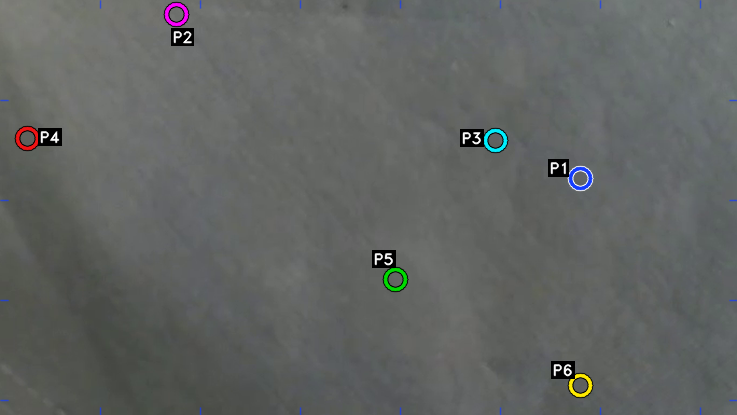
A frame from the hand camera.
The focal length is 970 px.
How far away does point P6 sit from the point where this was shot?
roughly 146 millimeters
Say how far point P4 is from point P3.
roughly 63 millimeters
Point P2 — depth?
roughly 130 millimeters
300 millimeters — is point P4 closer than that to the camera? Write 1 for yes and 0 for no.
1
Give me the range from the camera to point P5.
roughly 140 millimeters
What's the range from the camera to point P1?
roughly 138 millimeters
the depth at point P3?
roughly 137 millimeters
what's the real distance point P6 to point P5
roughly 34 millimeters
